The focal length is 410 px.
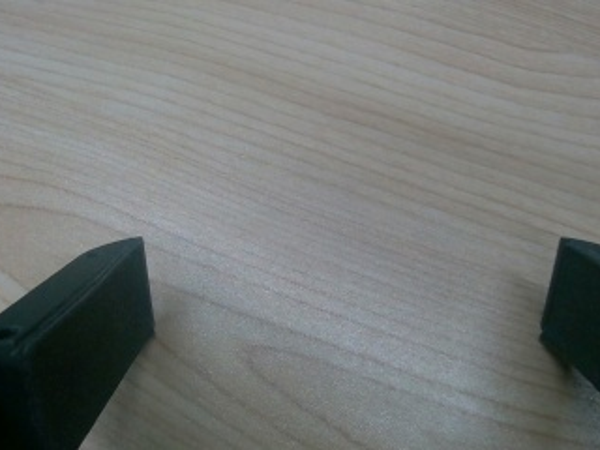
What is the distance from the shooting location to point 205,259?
0.104 m

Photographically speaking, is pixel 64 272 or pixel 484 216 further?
pixel 484 216

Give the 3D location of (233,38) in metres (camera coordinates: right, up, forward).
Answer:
(-0.023, 0.064, 0.140)

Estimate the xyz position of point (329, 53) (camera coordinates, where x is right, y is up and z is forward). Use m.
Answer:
(0.010, 0.057, 0.135)

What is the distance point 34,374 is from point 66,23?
13.9 centimetres

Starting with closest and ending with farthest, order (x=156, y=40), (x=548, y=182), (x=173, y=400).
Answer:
(x=173, y=400) → (x=548, y=182) → (x=156, y=40)

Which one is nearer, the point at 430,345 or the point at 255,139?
the point at 430,345

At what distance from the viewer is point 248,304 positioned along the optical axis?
9.9cm

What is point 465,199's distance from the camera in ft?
0.359

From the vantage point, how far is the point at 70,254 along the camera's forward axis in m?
0.106

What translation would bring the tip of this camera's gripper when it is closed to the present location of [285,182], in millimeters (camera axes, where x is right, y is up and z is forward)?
(-16, 18, 2)

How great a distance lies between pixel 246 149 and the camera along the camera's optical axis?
0.390 ft

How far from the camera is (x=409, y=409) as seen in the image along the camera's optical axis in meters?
0.087

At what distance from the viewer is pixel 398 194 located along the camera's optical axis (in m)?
0.111

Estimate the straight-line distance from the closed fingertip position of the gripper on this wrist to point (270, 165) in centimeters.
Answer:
3.1

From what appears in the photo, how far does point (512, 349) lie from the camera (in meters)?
0.092

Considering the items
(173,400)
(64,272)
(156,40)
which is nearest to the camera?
(64,272)

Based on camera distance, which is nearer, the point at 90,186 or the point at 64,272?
the point at 64,272

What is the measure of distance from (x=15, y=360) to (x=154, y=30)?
0.126 meters

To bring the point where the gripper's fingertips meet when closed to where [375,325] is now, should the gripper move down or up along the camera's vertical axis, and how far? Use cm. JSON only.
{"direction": "down", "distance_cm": 1.7}

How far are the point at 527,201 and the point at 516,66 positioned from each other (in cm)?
5.1

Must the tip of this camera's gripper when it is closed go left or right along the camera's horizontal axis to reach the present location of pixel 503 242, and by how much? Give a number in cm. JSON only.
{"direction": "right", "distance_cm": 4.1}

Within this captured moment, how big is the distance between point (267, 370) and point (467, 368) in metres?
0.045

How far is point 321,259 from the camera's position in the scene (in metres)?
0.103

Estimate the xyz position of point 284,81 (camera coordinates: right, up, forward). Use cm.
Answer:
(-0.5, 4.6, 13.0)

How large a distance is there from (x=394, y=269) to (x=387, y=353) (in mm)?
21
